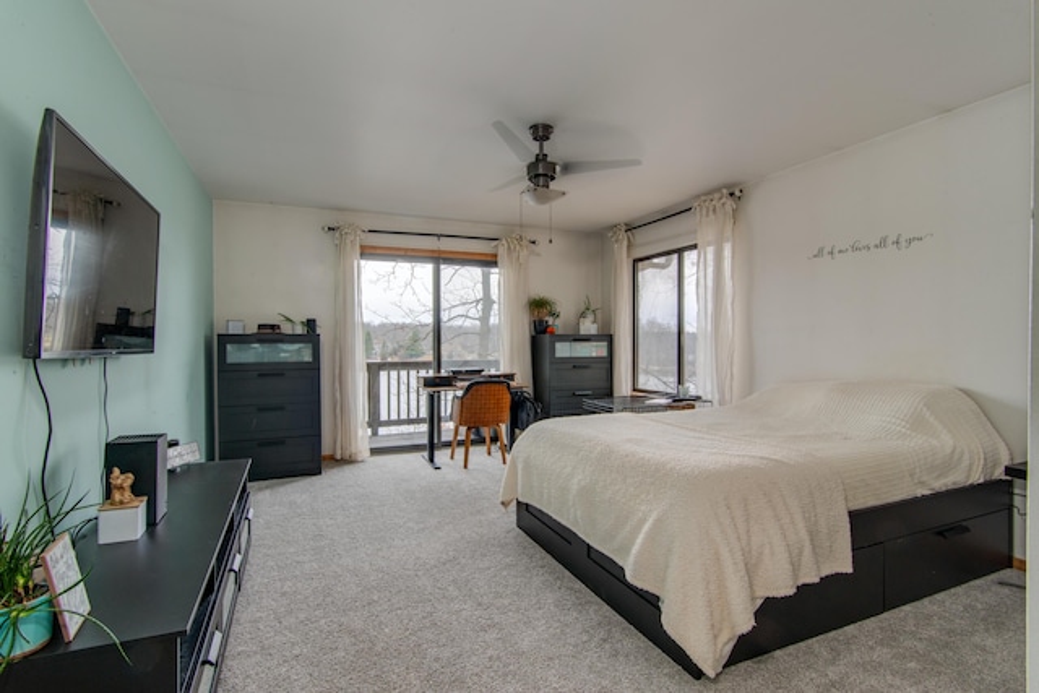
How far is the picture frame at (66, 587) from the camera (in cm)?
107.8
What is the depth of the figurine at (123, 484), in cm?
162.4
